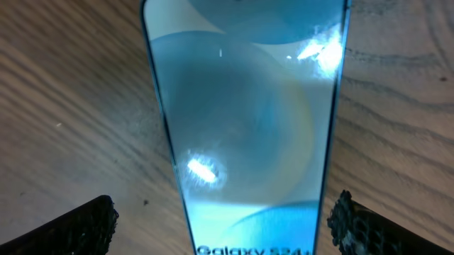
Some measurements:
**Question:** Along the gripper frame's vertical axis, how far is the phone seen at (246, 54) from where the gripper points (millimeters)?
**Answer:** 58 up

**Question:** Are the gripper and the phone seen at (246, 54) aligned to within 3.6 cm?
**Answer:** no

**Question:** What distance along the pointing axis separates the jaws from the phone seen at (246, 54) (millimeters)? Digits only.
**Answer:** 25

